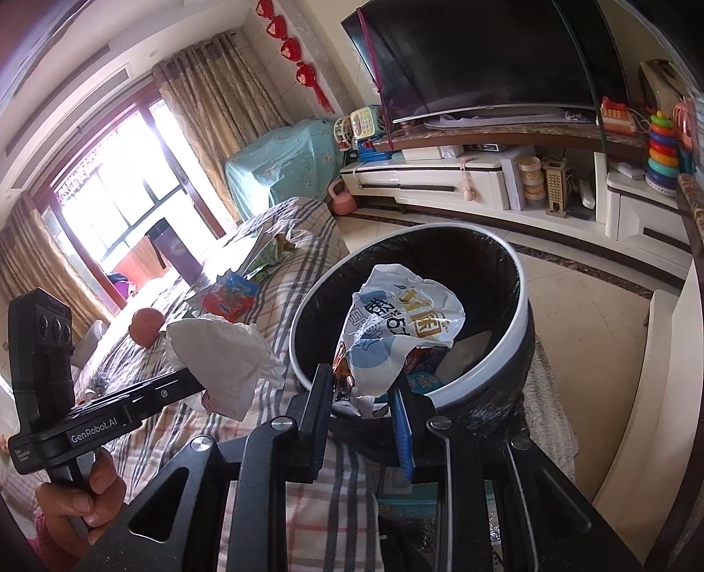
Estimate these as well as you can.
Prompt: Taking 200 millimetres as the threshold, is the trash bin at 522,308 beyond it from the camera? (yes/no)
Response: no

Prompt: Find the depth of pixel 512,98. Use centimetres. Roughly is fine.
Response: ~69 centimetres

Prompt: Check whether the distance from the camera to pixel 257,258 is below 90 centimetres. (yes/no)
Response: yes

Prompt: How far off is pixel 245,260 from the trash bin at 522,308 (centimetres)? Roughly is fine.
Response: ~44 centimetres

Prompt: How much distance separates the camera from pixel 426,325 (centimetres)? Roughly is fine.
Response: ~12 centimetres

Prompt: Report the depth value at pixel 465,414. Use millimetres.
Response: ~131 millimetres

